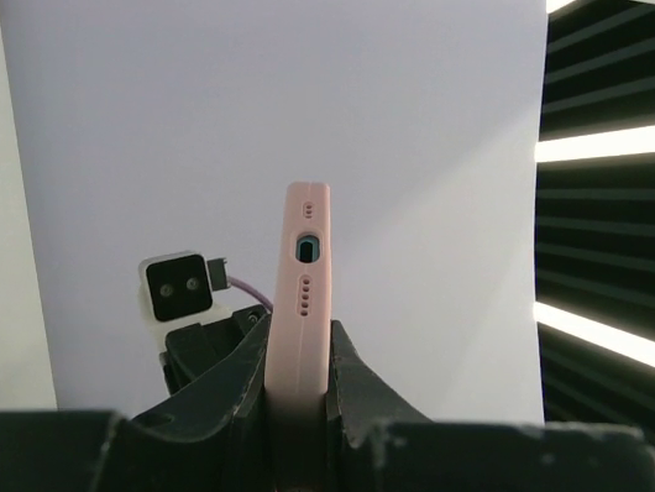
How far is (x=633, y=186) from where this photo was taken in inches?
84.92

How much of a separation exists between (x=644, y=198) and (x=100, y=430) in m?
2.473

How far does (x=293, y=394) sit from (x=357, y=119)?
32.81 inches

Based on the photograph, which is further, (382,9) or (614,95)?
(614,95)

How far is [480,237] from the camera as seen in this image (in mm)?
984

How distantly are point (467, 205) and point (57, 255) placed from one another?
0.745 m

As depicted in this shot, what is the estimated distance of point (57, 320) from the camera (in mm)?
778

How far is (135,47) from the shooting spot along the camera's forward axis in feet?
2.547

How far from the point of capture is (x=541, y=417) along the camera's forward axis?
1037mm

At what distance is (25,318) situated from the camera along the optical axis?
657 mm

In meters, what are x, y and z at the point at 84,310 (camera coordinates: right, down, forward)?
(-0.402, 0.107, 0.789)

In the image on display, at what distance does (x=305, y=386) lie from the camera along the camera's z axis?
93 mm

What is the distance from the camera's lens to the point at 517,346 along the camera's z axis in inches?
40.16

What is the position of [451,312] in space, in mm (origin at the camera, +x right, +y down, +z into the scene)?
(249, 133, 975)

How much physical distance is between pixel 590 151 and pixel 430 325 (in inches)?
71.90

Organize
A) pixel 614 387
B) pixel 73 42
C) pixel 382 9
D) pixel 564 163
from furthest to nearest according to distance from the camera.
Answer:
pixel 564 163 → pixel 614 387 → pixel 382 9 → pixel 73 42

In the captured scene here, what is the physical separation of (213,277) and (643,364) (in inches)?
92.77

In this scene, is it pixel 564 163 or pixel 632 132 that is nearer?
pixel 632 132

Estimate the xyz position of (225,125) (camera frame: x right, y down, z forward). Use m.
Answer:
(-0.170, -0.201, 0.820)

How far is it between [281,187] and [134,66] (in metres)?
0.302

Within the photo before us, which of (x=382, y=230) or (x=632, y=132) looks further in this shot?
(x=632, y=132)

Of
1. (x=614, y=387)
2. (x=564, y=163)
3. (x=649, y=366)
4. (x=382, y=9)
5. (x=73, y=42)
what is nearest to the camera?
(x=73, y=42)

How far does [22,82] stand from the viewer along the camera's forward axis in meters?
0.742
